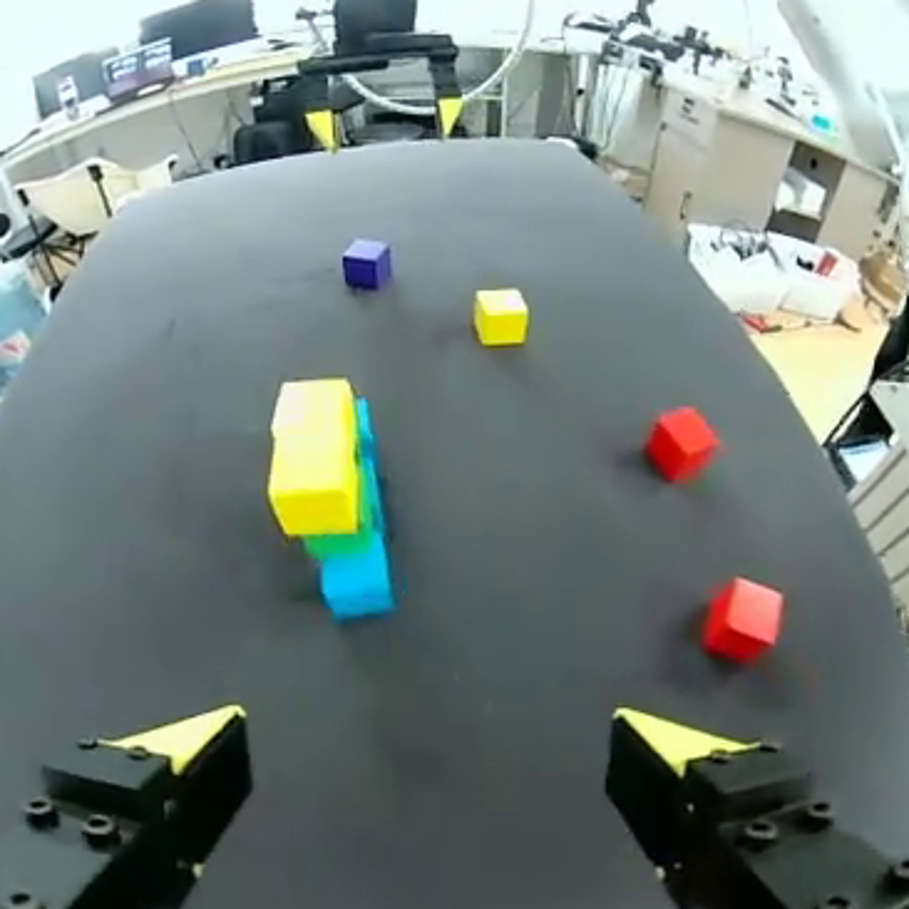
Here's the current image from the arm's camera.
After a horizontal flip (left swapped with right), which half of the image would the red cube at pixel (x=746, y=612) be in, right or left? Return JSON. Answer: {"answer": "left"}
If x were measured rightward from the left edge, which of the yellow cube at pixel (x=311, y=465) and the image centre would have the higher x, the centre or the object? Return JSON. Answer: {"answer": "the centre"}
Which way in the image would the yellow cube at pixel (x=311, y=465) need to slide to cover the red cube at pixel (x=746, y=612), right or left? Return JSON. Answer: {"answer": "right"}
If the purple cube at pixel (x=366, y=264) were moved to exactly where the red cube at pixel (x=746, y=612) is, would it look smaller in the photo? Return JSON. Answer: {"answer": "no"}
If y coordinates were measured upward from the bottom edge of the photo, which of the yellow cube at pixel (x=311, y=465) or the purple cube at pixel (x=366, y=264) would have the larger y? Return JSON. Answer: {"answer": "the purple cube"}
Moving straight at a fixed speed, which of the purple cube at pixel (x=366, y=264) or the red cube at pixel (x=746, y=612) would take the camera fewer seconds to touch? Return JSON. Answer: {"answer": "the red cube"}
